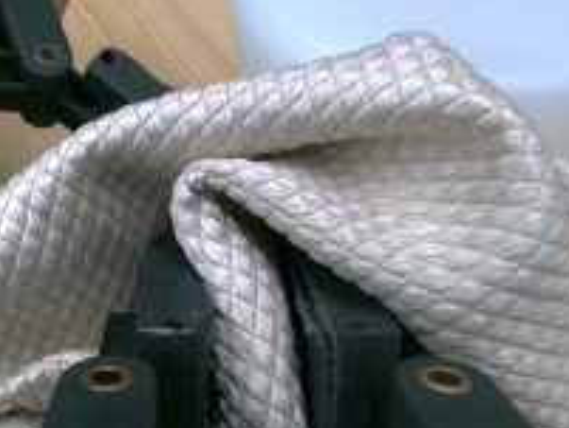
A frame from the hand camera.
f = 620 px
Q: The surface at [52, 307] — depth? (in metres)
A: Around 0.087 m.
Q: Next, the distance between the surface at [52, 307] and the surface at [411, 140]. (in metres)
A: Around 0.055 m.
Q: Let me know the depth of the surface at [213, 403]. (in metres)
A: Around 0.083 m.
